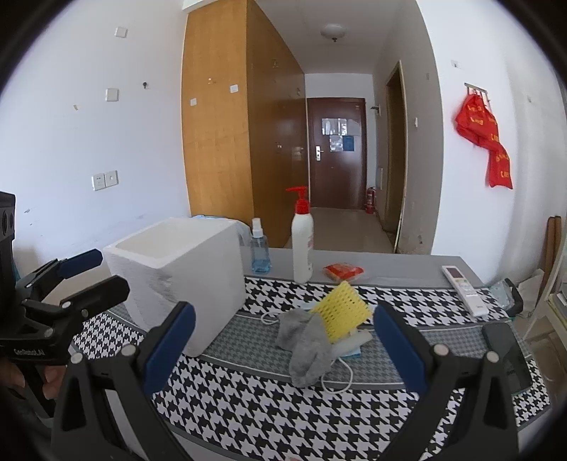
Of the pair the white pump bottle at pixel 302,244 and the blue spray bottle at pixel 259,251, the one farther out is the blue spray bottle.
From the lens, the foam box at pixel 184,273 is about 10 inches away.
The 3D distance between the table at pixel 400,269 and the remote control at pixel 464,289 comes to 7 inches.
